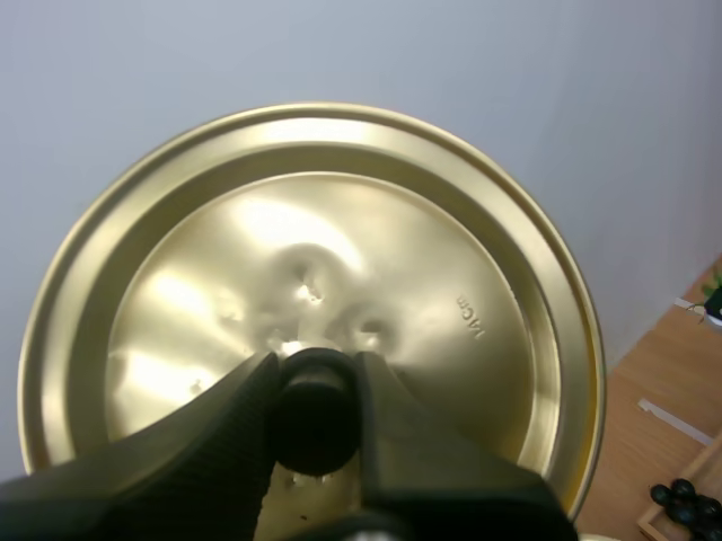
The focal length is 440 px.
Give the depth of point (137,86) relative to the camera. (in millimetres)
roughly 266 mm
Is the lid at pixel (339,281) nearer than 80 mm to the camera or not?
no
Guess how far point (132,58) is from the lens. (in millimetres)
roughly 261 mm
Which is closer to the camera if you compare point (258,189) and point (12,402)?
point (258,189)
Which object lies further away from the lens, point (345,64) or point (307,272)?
point (345,64)
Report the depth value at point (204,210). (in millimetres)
roughly 151 mm
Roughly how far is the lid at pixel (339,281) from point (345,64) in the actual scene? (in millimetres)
roughly 234 mm
